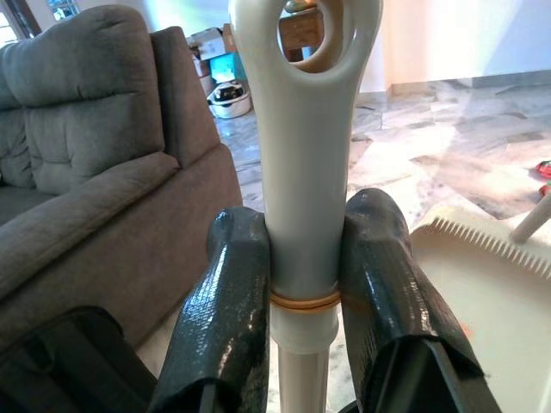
How far from the camera would you say pixel 129,46 is? In cm, please. 85.9 cm
Need the closer of pixel 153,222 and the grey broom handle seen at 305,155 to the camera. The grey broom handle seen at 305,155
how far away is pixel 131,390 from the camera in this shot
In cm, please. 80.1 cm
Which is the more faraway one, pixel 174,37 or pixel 102,330? Pixel 174,37
What's the range from the camera to pixel 307,269? In cm, please. 8.8 cm
Guess how far pixel 68,144 is from the lens. In cm, please. 103.5 cm
